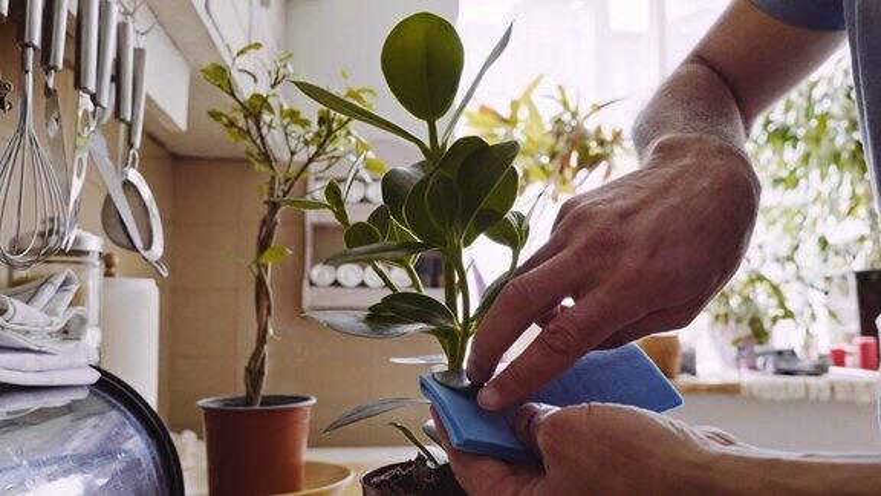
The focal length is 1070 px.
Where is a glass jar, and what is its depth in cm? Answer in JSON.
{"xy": [83, 270], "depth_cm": 121.4}
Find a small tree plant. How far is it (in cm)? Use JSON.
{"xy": [429, 202], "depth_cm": 81.8}
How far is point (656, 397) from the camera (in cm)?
86.9
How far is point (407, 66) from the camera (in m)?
0.82
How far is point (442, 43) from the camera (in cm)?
81.3
